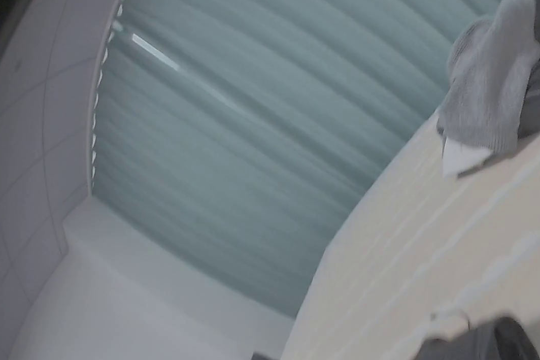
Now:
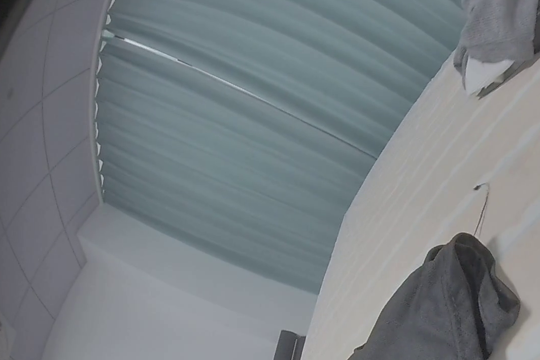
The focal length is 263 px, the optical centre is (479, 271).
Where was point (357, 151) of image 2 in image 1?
[344, 184]
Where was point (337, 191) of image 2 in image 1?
[322, 220]
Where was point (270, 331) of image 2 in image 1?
[242, 352]
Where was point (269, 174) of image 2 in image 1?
[255, 195]
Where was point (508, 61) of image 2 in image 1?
[488, 150]
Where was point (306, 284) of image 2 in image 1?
[284, 308]
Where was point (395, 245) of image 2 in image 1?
[357, 332]
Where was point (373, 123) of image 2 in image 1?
[363, 158]
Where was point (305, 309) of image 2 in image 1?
[280, 334]
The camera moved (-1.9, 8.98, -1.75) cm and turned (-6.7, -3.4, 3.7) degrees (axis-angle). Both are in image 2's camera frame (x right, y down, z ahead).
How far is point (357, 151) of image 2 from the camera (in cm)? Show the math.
Match in image 1: (344, 184)
Lens distortion: too large to triangulate
Depth ~ 150.0 cm
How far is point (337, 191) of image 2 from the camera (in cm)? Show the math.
Match in image 1: (322, 220)
Lens distortion: too large to triangulate
Depth ~ 168.4 cm
